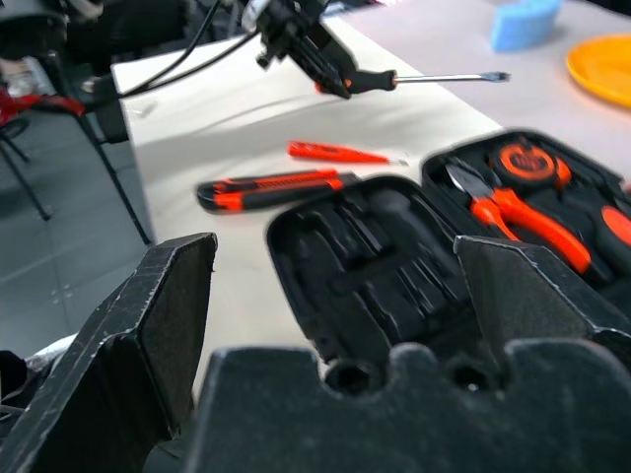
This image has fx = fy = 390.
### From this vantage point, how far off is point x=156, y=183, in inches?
15.8 in

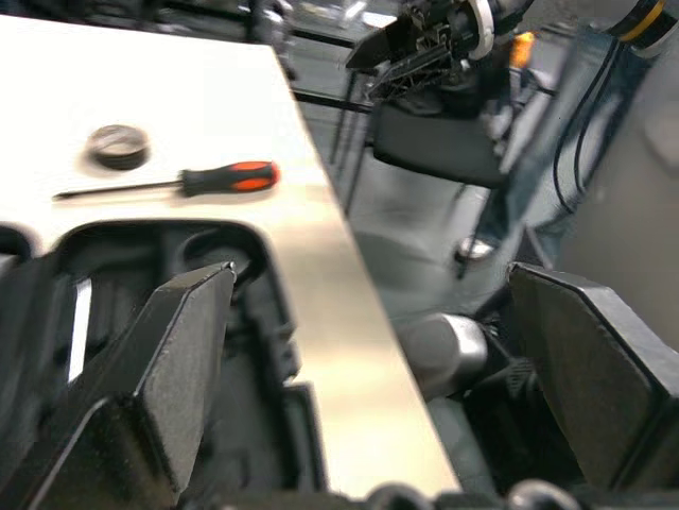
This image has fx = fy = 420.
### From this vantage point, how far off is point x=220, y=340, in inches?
3.7 in

